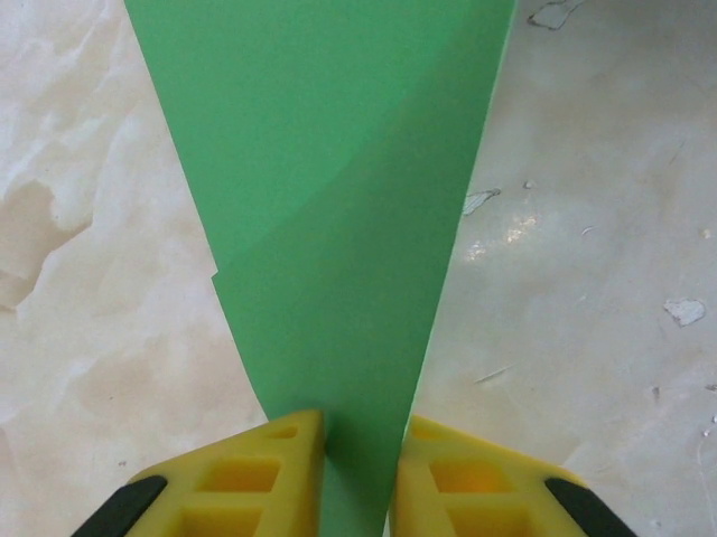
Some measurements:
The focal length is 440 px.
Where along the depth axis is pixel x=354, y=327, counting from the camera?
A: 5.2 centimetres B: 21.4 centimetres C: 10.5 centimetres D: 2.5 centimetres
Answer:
C
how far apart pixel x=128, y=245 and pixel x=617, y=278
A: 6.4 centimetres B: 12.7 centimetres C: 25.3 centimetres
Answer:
B
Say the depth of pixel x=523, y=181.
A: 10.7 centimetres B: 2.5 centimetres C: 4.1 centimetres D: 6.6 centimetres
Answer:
A
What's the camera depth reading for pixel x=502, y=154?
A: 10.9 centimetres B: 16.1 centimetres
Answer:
A
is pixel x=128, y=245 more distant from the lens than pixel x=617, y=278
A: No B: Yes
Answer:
B
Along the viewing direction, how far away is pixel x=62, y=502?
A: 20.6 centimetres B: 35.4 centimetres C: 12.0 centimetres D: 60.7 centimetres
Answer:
C
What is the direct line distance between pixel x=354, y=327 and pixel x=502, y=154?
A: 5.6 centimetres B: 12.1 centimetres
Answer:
A
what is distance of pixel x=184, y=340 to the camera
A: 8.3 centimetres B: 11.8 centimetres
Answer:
B
